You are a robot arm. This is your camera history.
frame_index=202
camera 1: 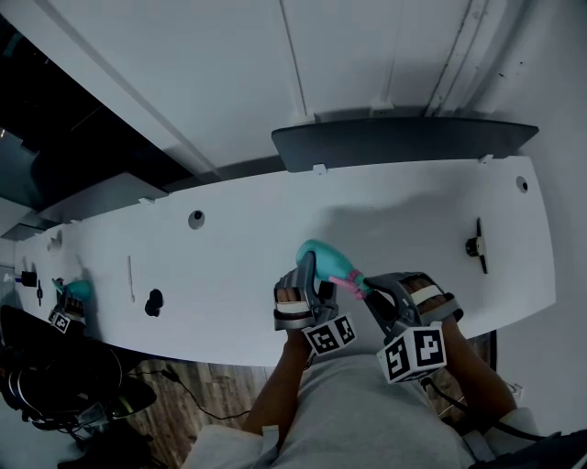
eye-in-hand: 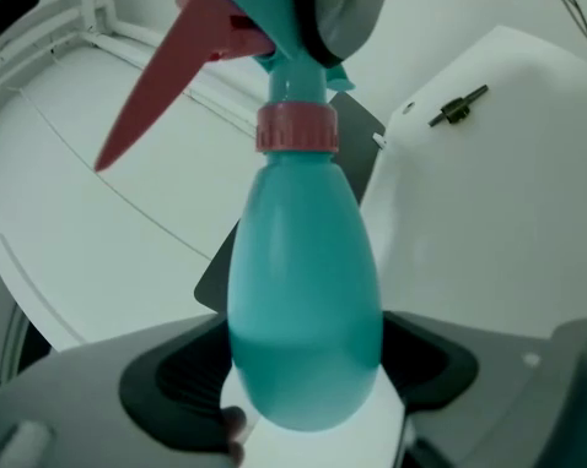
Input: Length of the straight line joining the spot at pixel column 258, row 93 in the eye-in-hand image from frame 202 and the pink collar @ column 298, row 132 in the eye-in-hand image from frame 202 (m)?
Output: 0.938 m
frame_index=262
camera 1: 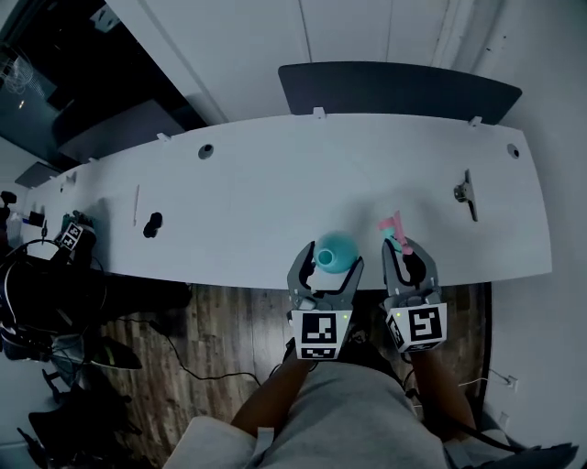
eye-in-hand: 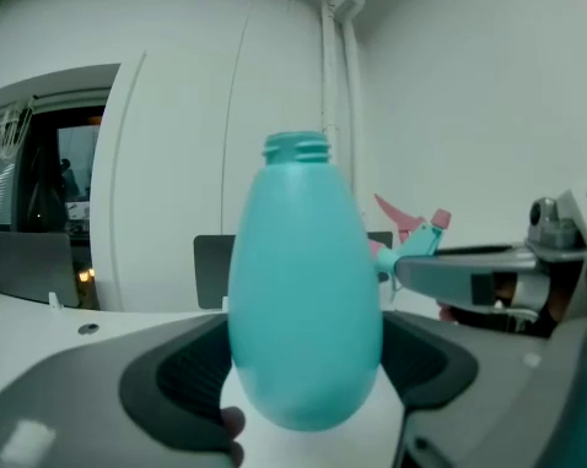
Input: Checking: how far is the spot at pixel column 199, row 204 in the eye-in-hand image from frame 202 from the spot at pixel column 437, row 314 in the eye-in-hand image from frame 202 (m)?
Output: 0.664 m
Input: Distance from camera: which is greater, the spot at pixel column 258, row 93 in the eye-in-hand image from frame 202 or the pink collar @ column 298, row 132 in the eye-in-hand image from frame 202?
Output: The spot at pixel column 258, row 93 in the eye-in-hand image from frame 202
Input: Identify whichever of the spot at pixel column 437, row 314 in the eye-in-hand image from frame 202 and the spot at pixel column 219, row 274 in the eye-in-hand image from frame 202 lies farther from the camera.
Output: The spot at pixel column 219, row 274 in the eye-in-hand image from frame 202
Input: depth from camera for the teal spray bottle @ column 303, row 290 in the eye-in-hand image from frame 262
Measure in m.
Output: 0.054 m
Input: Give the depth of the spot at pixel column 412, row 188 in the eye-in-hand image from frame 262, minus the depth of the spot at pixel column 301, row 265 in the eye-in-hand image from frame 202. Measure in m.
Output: 0.790 m
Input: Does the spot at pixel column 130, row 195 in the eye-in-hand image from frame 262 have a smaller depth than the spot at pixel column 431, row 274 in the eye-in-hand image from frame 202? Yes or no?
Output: No
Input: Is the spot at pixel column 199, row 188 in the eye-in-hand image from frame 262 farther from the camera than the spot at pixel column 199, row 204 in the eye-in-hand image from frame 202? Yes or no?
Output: Yes
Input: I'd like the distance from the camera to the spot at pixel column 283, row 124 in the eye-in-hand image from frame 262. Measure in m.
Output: 0.835 m
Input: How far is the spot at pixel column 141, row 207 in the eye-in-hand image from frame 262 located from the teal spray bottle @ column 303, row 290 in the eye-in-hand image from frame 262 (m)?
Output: 0.831 m
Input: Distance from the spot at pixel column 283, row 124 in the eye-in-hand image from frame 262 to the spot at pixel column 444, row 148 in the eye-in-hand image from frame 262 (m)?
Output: 0.806 m
